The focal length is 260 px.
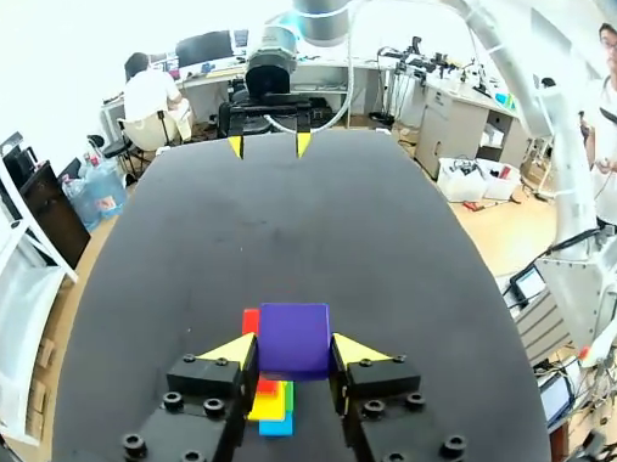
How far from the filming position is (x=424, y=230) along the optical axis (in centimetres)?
41.5

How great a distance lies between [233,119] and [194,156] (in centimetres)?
28.9

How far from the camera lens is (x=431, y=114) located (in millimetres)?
1744

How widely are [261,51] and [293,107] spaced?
11.4 centimetres

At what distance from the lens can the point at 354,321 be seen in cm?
29.8

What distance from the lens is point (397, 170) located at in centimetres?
54.8

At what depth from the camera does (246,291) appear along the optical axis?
32.7 cm

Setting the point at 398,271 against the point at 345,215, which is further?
the point at 345,215

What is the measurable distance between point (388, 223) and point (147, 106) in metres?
1.92

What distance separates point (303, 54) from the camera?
2.13 m

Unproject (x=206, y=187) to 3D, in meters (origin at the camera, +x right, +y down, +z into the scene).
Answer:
(-0.211, -0.091, 0.498)

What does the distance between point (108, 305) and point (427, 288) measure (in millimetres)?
475

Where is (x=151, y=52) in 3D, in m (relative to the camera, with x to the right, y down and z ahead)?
(-1.667, -1.990, 1.902)

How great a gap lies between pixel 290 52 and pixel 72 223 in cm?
184.7

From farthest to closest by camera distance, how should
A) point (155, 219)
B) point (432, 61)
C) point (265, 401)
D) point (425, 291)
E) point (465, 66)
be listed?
1. point (465, 66)
2. point (432, 61)
3. point (155, 219)
4. point (425, 291)
5. point (265, 401)

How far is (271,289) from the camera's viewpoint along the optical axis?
0.33 m

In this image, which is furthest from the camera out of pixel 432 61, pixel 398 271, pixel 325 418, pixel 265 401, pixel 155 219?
pixel 432 61

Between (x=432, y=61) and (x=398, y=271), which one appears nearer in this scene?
(x=398, y=271)

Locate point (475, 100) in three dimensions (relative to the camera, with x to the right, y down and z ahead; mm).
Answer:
(1268, -990, 1446)

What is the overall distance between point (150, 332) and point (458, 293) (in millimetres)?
432

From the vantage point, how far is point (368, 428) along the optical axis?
0.173 feet

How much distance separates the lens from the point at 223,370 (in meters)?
0.07

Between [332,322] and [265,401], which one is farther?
[332,322]
